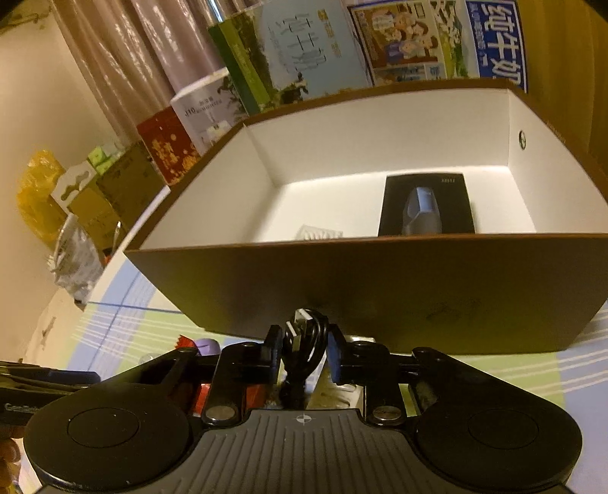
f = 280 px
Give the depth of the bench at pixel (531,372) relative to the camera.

approx. 14.3 centimeters

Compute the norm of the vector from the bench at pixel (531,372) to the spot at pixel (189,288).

approx. 26.5 centimeters

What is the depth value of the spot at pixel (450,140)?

approx. 28.5 centimeters

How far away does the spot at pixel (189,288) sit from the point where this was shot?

approx. 20.5 centimeters

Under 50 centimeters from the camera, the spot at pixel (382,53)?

yes

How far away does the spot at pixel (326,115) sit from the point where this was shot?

approx. 31.0 centimeters

